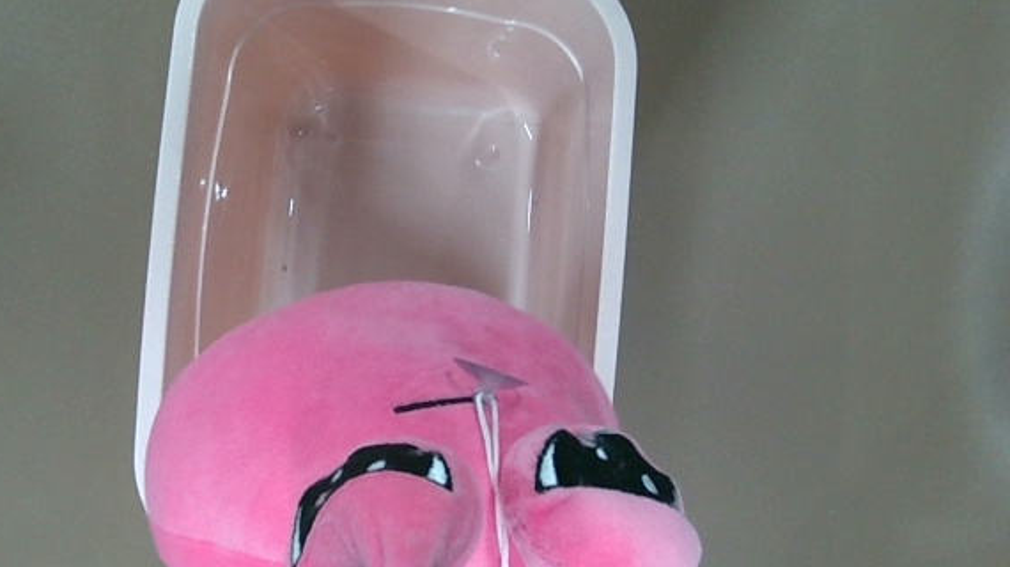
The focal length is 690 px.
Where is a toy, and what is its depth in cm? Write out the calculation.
Position in the image: (279, 450)
Edges: (149, 451), (675, 492)
Span in pixels = sqrt((675 - 149)**2 + (492 - 451)**2) = 528 px
Actual span ~ 16.5 cm
Depth = focal length * actual span / span in pixels = 690 * 16.5 / 528 = 21.6 cm
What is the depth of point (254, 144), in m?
0.445
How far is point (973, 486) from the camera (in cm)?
49.8
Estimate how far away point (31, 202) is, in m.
0.480
